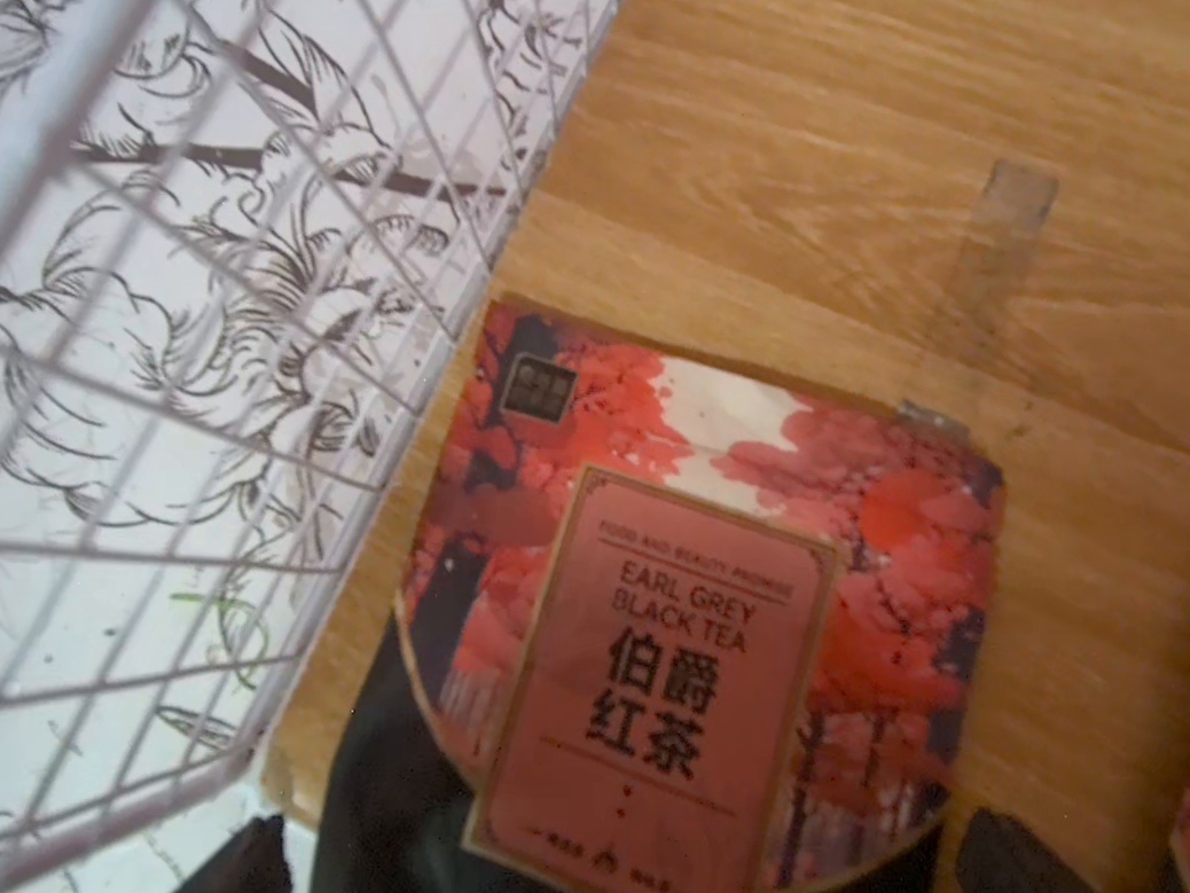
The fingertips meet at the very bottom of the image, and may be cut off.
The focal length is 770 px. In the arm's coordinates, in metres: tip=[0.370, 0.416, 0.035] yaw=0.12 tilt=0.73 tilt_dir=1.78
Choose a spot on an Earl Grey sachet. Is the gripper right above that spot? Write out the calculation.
Earl Grey sachet: pixel (675, 660)
Spot straight below the gripper: (631, 856)
Error right in the picture ≈ 0.006 m
Error up in the picture ≈ 0.022 m
Picture right, in the arm's axes = (cos(yaw), sin(yaw)) = (cos(0.12), sin(0.12)) = (0.993, 0.120)
Picture up, in the arm's axes = (-sin(yaw), cos(yaw)) = (-0.120, 0.993)
Move = error right × picture right + error up × picture up = 0.006 × (0.993, 0.120) + 0.022 × (-0.120, 0.993) = (0.003, 0.023) m
Goal = tip + move = (0.370, 0.416) + (0.003, 0.023) = (0.373, 0.439) m
Distance to move = √(0.003² + 0.023²) = 0.023 m
Lined up (within 0.02 m)? 0.023 ≥ 0.02, so no
